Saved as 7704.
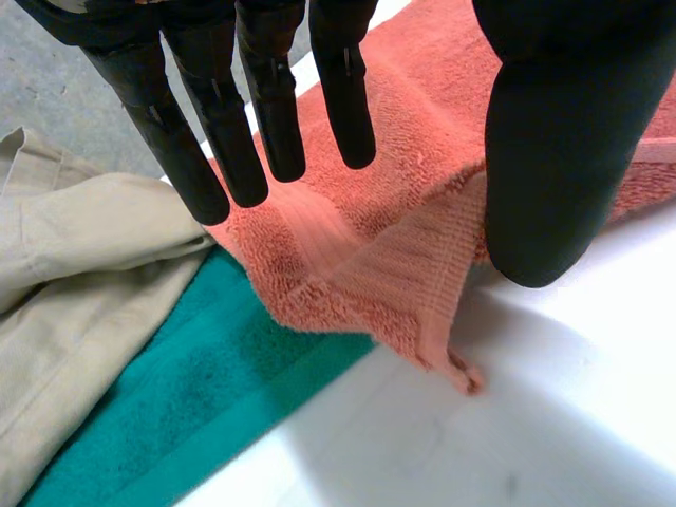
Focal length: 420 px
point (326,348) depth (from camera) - 17.0 cm
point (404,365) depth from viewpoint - 14.9 cm
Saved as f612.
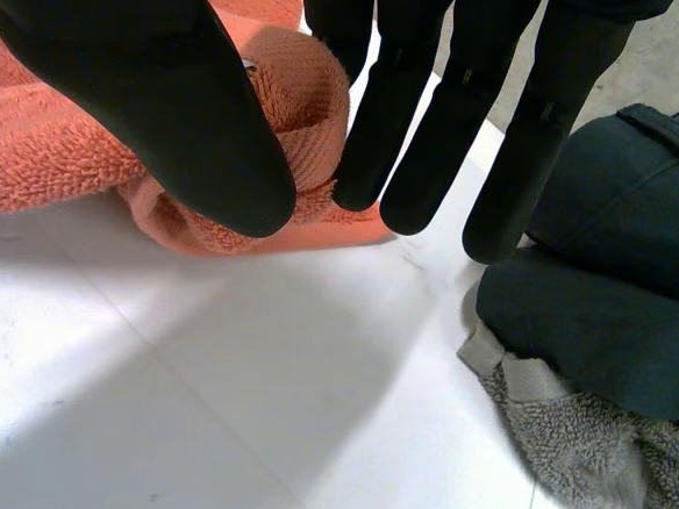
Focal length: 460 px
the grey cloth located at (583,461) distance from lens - 20.1 cm
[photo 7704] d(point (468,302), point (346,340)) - 5.0 cm
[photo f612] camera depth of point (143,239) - 18.3 cm
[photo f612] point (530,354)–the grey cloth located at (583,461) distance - 5.0 cm
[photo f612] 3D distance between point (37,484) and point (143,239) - 8.9 cm
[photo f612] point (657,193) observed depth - 18.3 cm
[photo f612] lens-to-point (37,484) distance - 13.0 cm
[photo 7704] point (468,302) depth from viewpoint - 15.2 cm
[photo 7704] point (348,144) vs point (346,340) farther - Point (346,340)
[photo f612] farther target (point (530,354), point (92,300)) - Point (530,354)
